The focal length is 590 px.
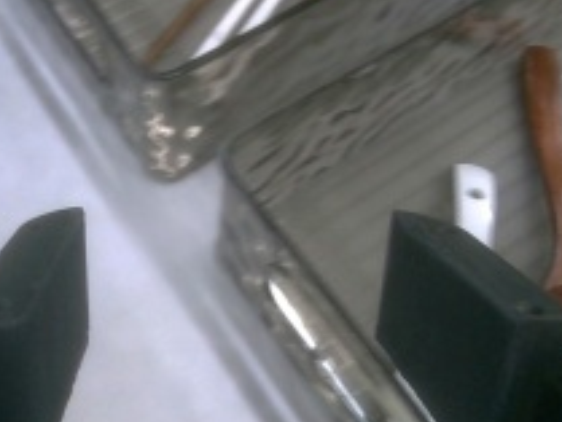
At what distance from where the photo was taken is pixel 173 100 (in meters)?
0.194

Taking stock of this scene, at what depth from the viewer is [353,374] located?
0.175 m

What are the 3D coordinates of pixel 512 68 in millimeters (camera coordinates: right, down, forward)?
(108, -68, 299)

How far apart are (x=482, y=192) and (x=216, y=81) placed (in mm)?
121

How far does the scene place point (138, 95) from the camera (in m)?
0.196

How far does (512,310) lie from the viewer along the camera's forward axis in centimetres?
7.3

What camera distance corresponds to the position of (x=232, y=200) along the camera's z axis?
0.181 metres

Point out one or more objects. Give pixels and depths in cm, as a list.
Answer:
- brown spoon (557, 202): 26.2 cm

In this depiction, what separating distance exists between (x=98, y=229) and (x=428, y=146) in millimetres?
151

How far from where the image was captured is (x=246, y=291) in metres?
0.228

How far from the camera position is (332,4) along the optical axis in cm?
21.2

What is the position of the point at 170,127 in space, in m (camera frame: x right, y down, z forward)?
(-0.040, -0.030, 0.210)

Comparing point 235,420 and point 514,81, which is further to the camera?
point 514,81

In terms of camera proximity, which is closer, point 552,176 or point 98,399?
point 98,399

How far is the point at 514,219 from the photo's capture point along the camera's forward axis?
0.266 m

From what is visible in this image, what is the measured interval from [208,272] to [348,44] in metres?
0.112

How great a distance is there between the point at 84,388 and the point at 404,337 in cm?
15.7

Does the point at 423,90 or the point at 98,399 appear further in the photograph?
the point at 423,90
